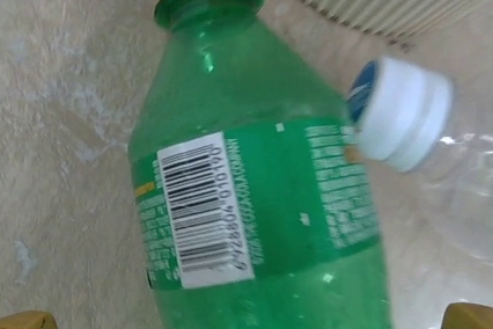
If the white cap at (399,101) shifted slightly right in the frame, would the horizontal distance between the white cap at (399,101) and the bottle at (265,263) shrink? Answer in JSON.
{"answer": "no"}
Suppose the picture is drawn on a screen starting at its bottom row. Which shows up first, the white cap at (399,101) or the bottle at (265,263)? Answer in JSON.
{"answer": "the bottle"}
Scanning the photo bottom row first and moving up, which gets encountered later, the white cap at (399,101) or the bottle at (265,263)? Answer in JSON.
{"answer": "the white cap"}
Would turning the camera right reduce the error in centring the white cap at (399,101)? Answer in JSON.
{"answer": "yes"}
